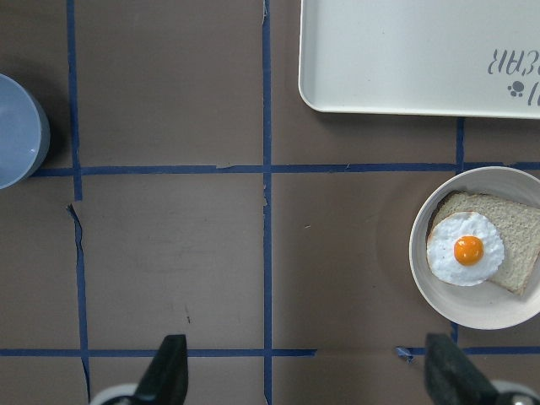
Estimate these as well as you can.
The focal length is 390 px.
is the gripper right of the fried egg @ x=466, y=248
No
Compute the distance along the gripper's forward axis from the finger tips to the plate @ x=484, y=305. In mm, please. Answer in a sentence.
To be level with the plate @ x=484, y=305, the gripper must still advance 331 mm.
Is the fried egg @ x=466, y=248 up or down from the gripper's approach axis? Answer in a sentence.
For pointing at the fried egg @ x=466, y=248, the required vertical shift in gripper coordinates is down.
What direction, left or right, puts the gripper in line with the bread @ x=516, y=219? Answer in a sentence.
To bring the tool in line with the bread @ x=516, y=219, nudge it right.
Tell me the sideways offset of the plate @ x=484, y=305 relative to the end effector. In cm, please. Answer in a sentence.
The lateral move that lines the hand up with the plate @ x=484, y=305 is 25.6 cm right.
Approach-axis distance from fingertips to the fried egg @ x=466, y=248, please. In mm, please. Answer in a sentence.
Along where the gripper points, the separation between its tips and the fried egg @ x=466, y=248 is 306 mm.
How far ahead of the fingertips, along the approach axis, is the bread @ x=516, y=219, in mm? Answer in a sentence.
In the gripper's forward direction, the gap from the tips to the bread @ x=516, y=219 measures 323 mm.
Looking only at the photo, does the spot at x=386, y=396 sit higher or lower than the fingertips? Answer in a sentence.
In the photo, the spot at x=386, y=396 appears lower than the fingertips.
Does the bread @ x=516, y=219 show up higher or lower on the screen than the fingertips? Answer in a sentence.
The bread @ x=516, y=219 is higher in the frame.
